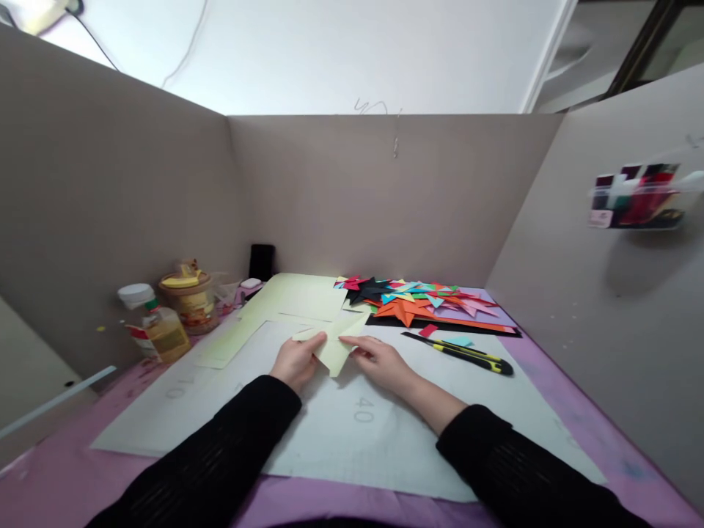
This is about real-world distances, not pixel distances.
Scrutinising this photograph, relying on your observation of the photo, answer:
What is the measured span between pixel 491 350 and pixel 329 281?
0.477 m

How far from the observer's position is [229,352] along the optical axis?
0.448m

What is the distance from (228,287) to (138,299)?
24.3 cm

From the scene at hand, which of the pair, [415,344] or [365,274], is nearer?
[415,344]

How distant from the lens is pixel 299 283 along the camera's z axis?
2.390 ft

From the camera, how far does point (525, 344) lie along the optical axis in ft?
1.744

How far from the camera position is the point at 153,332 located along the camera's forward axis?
38.5 cm

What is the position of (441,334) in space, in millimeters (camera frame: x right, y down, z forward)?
(205, 217, 536)

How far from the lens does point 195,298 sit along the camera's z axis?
44.9 cm

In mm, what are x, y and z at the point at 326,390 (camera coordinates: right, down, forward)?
(-42, 279, 381)

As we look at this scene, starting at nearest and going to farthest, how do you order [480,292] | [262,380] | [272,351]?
[262,380]
[272,351]
[480,292]

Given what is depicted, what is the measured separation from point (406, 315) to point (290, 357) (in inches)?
12.25

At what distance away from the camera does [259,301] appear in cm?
63.0

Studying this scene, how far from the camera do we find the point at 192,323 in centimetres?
47.7

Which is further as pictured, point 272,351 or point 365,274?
point 365,274

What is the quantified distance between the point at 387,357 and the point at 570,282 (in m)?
0.393

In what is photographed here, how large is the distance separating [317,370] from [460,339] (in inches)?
12.94

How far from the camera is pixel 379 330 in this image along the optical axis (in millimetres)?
533

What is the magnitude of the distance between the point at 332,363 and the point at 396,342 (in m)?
0.169

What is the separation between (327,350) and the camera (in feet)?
1.317

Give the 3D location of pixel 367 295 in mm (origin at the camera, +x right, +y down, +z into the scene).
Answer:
(43, 118, 653)

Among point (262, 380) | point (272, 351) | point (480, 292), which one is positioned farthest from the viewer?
point (480, 292)
